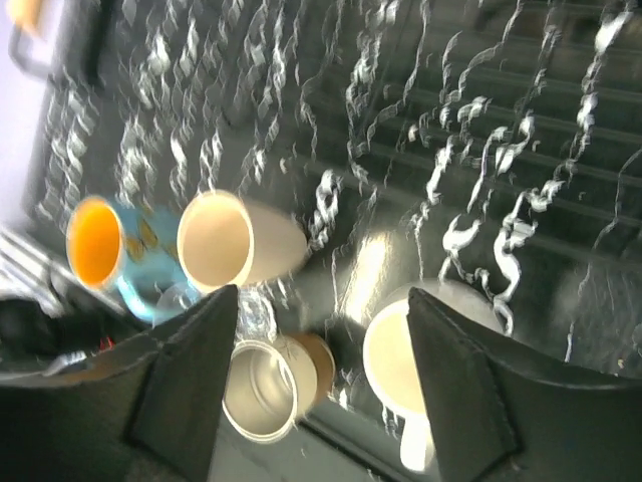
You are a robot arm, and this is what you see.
Prompt: I'd like the real length of the mug seen at x=233, y=241, please.
a: 0.107 m b: 0.063 m c: 0.037 m d: 0.182 m
Response: a

Prompt: Can you estimate how wide the mug seen at x=233, y=241 actually is?
a: 0.135 m b: 0.071 m
Response: b

Prompt: Using depth, how far is the mug seen at x=233, y=241 from the wooden handle seen at x=27, y=20?
a: 0.442 m b: 0.219 m c: 0.891 m
Response: b

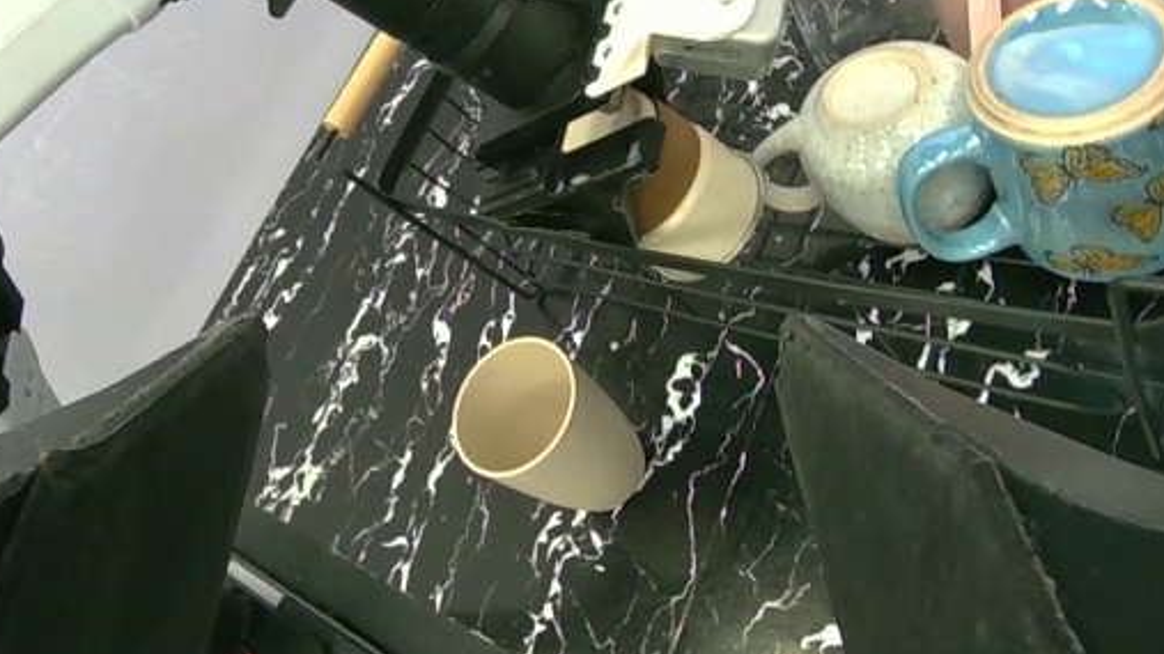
Prompt: I'd like the real length of the small cup seen at x=575, y=464, please.
a: 0.014 m b: 0.057 m c: 0.118 m d: 0.028 m
Response: c

Prompt: Can you estimate how wide the small cup seen at x=575, y=464 actually is?
a: 0.100 m b: 0.070 m
Response: b

Prompt: Using depth, how far is the cream mug seen at x=896, y=92 from the small cup seen at x=575, y=464?
a: 0.247 m b: 0.028 m c: 0.057 m d: 0.119 m
Response: a

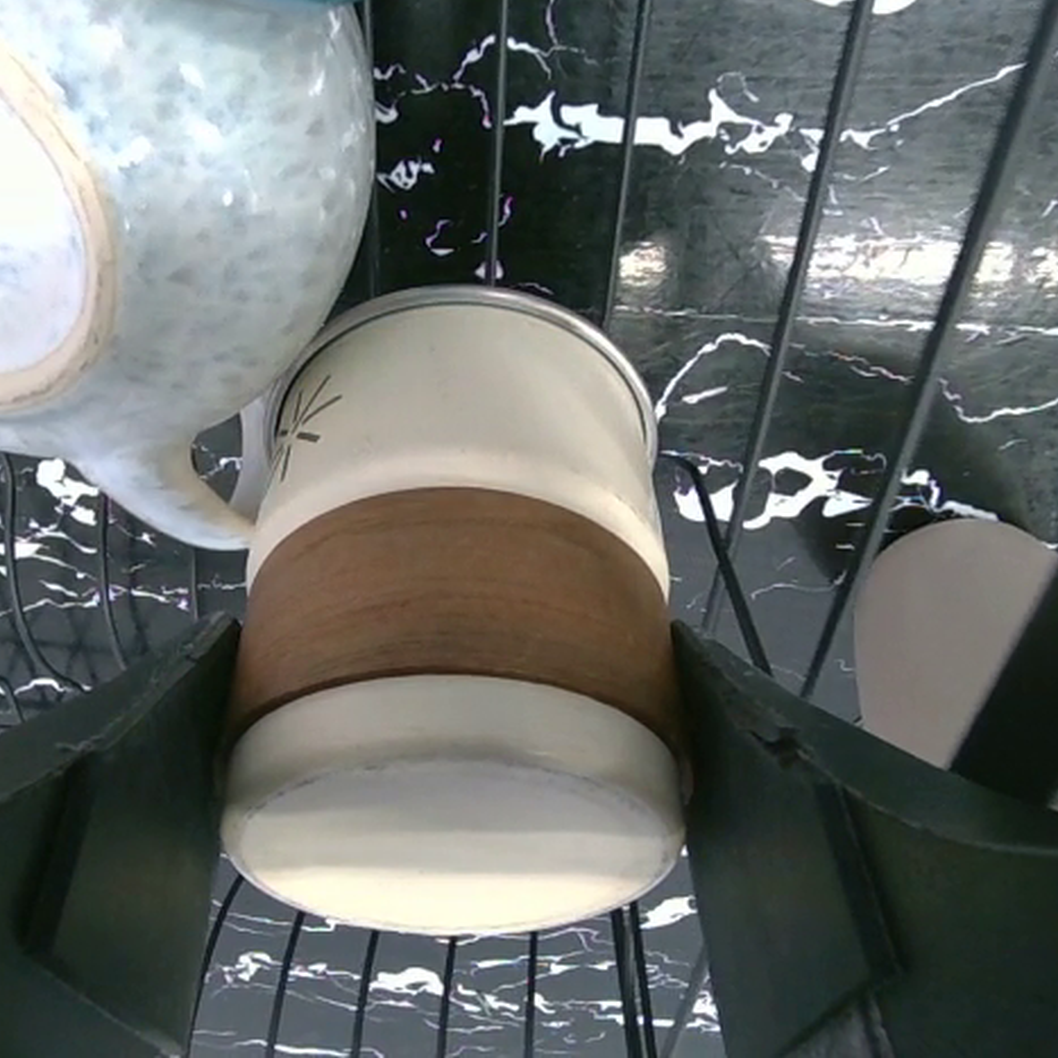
Prompt: I'd like the real length of the cream mug seen at x=454, y=764, please.
a: 0.030 m b: 0.103 m c: 0.056 m d: 0.016 m
Response: b

Prompt: Can you estimate how wide the cream mug seen at x=454, y=764 actually is?
a: 0.061 m b: 0.103 m c: 0.174 m d: 0.296 m
Response: a

